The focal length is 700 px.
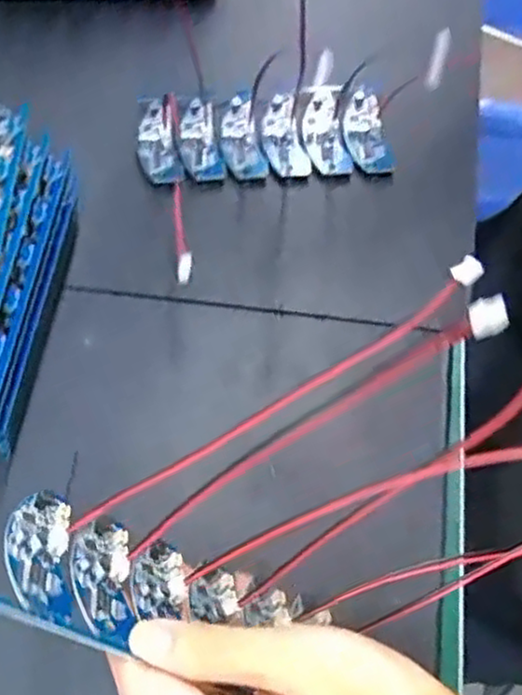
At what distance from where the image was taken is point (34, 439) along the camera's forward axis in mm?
375

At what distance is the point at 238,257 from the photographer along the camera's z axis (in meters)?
0.460

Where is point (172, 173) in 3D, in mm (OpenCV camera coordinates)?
(-56, -105, 452)

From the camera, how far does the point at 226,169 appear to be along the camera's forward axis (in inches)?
17.79

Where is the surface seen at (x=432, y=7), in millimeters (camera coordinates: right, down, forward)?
(153, -305, 700)

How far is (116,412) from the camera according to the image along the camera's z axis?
389 millimetres

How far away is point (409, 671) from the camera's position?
0.228 meters

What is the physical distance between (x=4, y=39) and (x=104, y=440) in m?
0.309

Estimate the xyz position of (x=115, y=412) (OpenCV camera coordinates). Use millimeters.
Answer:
(-83, 38, 389)

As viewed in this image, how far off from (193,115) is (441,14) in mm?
348

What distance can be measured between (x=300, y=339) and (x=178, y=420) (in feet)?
0.277

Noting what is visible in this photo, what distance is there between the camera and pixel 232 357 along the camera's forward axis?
40.3cm

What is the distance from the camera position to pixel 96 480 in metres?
0.378

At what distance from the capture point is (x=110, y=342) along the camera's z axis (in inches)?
15.91

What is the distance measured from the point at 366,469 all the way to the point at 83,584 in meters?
0.207

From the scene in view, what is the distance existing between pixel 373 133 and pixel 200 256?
0.131m

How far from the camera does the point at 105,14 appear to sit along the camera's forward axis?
0.519m
